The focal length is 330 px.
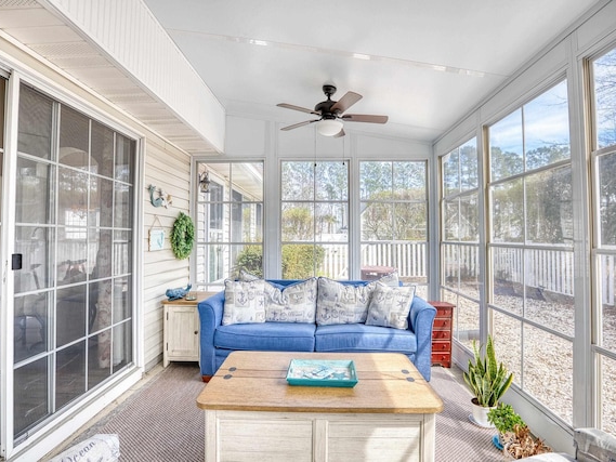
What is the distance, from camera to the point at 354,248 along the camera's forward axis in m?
4.67

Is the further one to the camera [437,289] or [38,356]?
[437,289]

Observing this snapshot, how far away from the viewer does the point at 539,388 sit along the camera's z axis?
2.48m

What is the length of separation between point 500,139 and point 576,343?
1.83 metres

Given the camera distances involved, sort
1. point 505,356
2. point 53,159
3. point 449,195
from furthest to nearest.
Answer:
point 449,195 → point 505,356 → point 53,159

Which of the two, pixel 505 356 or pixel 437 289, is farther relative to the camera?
pixel 437 289

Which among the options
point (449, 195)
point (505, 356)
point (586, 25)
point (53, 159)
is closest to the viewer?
point (586, 25)

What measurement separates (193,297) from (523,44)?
384 centimetres

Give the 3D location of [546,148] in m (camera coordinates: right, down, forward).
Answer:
(1.74, -0.60, 2.41)

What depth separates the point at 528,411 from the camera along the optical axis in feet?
8.28

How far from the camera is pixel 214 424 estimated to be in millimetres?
1857

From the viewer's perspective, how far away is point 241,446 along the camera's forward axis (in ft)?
6.12

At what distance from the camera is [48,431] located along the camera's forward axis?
229cm

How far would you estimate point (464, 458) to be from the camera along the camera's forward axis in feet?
7.16

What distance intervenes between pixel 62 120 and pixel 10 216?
34.3 inches

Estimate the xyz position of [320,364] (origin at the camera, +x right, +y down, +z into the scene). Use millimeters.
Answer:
(93, 935, 2343)

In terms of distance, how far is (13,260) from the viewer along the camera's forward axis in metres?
2.05

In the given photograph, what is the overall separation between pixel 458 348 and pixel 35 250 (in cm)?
404

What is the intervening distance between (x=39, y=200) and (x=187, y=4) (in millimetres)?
1724

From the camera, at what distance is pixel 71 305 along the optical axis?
2.59 metres

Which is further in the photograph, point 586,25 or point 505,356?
point 505,356

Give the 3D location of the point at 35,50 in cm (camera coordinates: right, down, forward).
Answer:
(-170, -113, 211)

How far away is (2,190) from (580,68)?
140 inches
